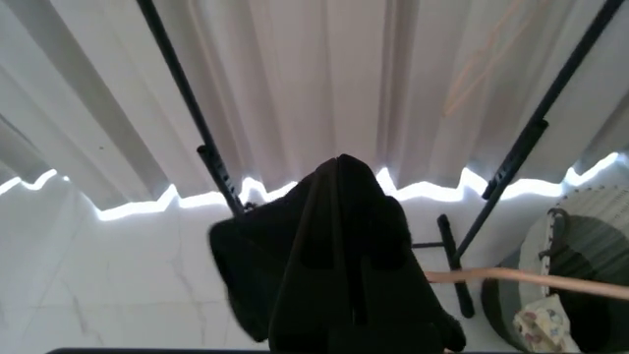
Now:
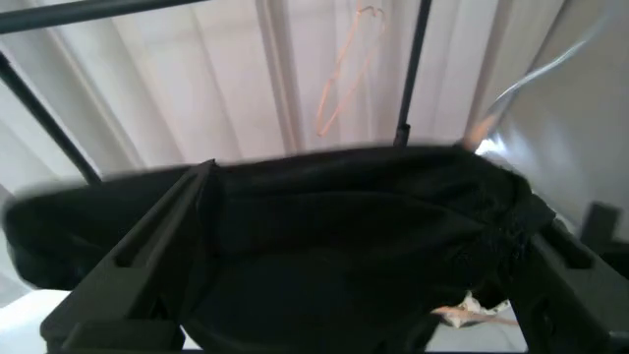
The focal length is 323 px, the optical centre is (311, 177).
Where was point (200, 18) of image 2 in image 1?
out of view
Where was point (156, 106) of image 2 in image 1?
[261, 54]
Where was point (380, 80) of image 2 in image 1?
[510, 61]
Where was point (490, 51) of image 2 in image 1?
out of view
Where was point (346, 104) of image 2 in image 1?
[460, 83]
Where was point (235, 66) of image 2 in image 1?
[350, 22]
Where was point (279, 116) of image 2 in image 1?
[382, 84]
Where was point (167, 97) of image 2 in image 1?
[273, 47]
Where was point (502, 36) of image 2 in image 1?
out of view
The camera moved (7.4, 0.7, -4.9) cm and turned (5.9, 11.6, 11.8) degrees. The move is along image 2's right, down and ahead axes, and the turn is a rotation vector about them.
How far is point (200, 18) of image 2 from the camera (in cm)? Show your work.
Same point in image 1: out of view, so can't triangulate
Depth ≈ 84.9 cm
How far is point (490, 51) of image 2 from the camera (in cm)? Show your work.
Same point in image 1: out of view, so can't triangulate
Depth ≈ 126.2 cm
